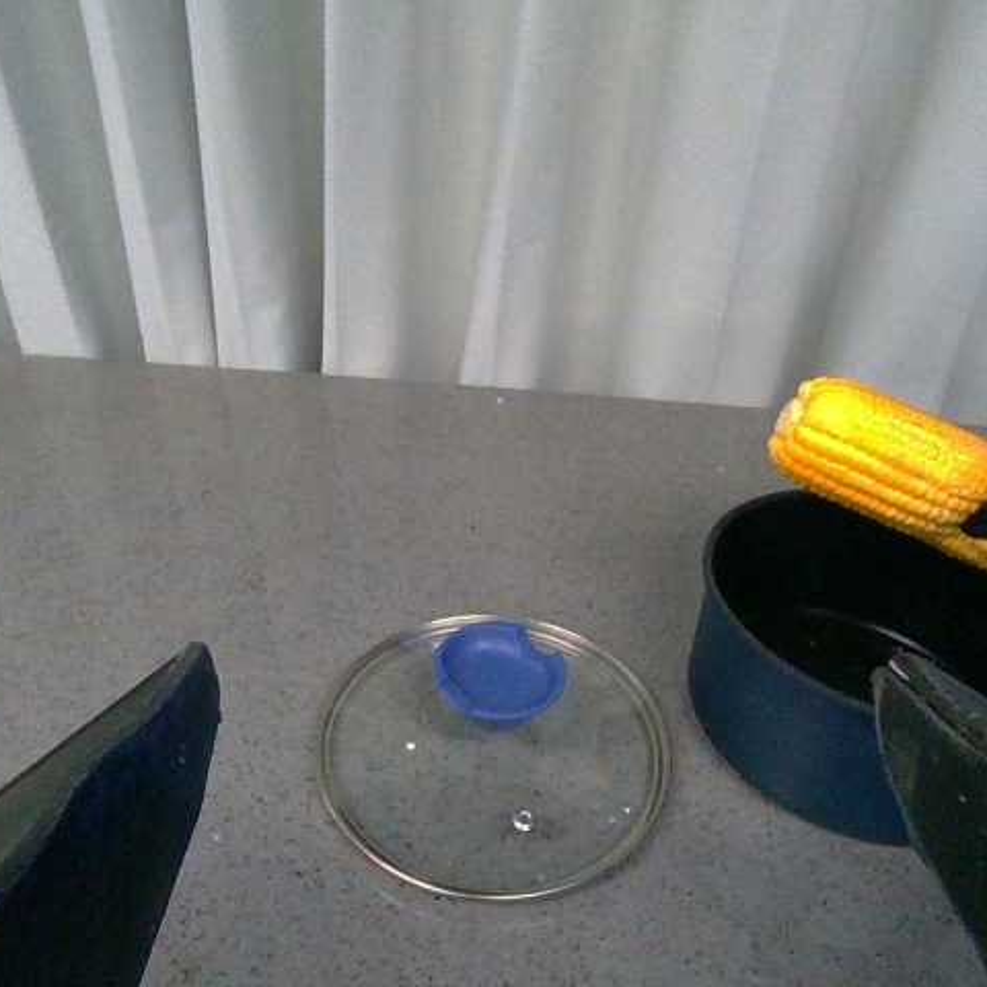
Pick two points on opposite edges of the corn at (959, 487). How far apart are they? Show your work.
True size ~ 4.4 cm
Opposite edges: (933, 546), (982, 440)
Size in pixels = sqrt((982 - 933)**2 + (546 - 440)**2) = 117 px
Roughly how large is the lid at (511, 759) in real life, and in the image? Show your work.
True size ~ 16.6 cm
Opposite edges: (320, 740), (666, 776)
Size in pixels = sqrt((666 - 320)**2 + (776 - 740)**2) = 348 px
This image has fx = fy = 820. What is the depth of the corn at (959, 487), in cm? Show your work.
Depth = focal length * true size / size in pixels = 820 * 4.4 / 117 = 30.8 cm
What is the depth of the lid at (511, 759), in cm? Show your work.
Depth = focal length * true size / size in pixels = 820 * 16.6 / 348 = 39.1 cm
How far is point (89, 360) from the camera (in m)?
0.801
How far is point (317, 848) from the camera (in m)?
0.352
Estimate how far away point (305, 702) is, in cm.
42.4
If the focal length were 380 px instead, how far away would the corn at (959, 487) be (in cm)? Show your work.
Depth = focal length * true size / size in pixels = 380 * 4.4 / 117 = 14.3 cm
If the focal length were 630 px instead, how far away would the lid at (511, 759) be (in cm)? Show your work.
Depth = focal length * true size / size in pixels = 630 * 16.6 / 348 = 30.1 cm
